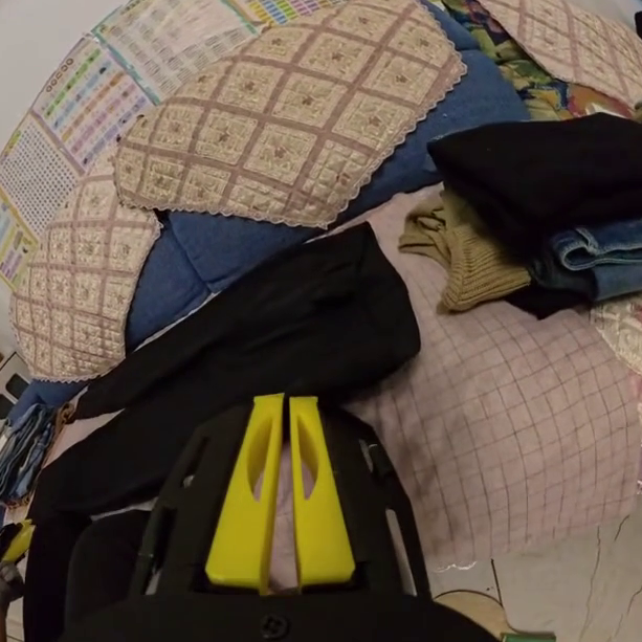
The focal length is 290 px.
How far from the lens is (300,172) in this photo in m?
0.679

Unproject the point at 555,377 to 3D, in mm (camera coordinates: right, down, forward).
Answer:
(206, 35, 211)

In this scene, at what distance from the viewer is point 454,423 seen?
22.8 cm

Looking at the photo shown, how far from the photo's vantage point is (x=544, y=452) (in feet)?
0.629

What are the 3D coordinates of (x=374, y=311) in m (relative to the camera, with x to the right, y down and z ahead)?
(0.065, -0.013, 0.364)

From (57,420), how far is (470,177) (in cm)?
136.9

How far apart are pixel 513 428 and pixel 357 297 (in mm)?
249

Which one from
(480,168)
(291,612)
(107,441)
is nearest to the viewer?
(291,612)

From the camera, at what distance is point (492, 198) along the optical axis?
0.834 feet

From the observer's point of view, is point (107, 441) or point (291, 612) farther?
point (107, 441)

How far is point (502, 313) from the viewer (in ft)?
0.952

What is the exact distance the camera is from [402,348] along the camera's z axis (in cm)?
30.1

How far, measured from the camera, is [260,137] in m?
0.678

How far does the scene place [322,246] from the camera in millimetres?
613

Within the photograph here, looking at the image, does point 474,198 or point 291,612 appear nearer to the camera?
point 291,612

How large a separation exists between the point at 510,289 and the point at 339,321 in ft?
0.669

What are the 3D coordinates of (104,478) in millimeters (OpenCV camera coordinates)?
(-405, 268, 398)

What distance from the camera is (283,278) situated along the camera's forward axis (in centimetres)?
56.5

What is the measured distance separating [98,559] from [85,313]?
3.133 feet

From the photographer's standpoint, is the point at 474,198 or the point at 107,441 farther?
the point at 107,441

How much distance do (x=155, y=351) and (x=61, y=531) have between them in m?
0.470

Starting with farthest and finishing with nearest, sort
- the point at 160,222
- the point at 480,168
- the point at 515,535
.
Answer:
the point at 160,222
the point at 480,168
the point at 515,535

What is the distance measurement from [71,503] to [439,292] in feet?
2.432
